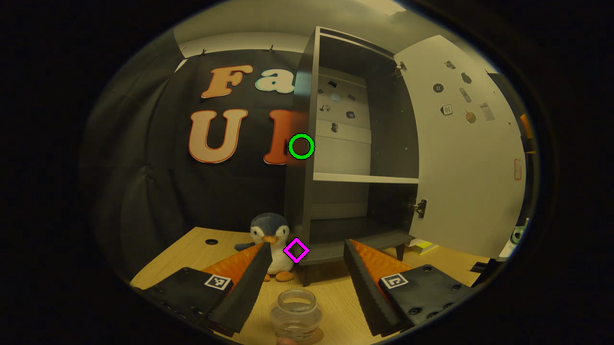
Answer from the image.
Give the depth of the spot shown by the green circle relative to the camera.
roughly 13.0 in
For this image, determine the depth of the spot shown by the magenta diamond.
roughly 12.8 in
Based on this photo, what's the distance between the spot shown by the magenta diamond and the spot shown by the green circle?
roughly 10.9 in
